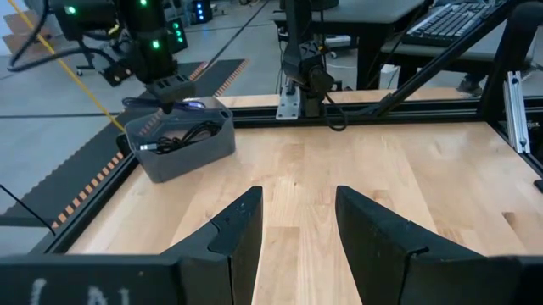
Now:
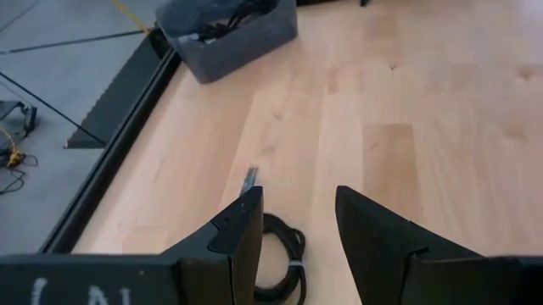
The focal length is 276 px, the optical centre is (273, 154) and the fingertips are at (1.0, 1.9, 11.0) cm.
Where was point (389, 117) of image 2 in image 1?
[286, 221]
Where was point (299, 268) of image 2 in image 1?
out of view
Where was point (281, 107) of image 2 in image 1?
[212, 207]
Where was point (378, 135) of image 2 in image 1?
[277, 235]
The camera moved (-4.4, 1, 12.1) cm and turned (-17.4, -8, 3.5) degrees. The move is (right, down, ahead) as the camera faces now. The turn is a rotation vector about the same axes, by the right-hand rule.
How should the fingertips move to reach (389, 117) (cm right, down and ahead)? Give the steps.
Same point in image 1: (286, 221)
Lens distortion: small
With the camera's turn undone = (286, 221) rotated by (17.4, 8, -3.5) degrees = (326, 134)
Disparity in x = 326 − 389 = -63 px
Pixels from centre = 326 − 273 = 53 px
Depth = (focal length × move right − pixels from centre × move ahead) / disparity = (276 × (-4.4) − 53 × 12.1) / (-63) = (-1214.4 − 641.3) / (-63) = -1855.7 / (-63) = 29.5 cm
Right of the camera = (x − centre x) × depth / focal length = (389 − 273) × 29.5 / 276 = 12.4 cm
Down from the camera = (y − centre y) × depth / focal length = (117 − 154) × 29.5 / 276 = -4.0 cm
From the fingertips = (right, down, depth) − fingertips = (12.4, -4.0, 29.5) − (1.0, 1.9, 11.0) = (11.4, -5.9, 18.5) cm
If I closed now, would that point be between the fingertips? no
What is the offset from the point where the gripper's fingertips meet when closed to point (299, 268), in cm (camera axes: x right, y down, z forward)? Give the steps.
Same point in image 1: out of view, so can't triangulate
Depth ≈ 21.6 cm
Right of the camera = (x − centre x) × depth / focal length = (299 − 273) × 21.6 / 276 = 2.0 cm
Down from the camera = (y − centre y) × depth / focal length = (268 − 154) × 21.6 / 276 = 8.9 cm
From the fingertips = (right, down, depth) − fingertips = (2.0, 8.9, 21.6) − (1.0, 1.9, 11.0) = (1.0, 7.0, 10.6) cm
If I closed now, would that point be between the fingertips? no
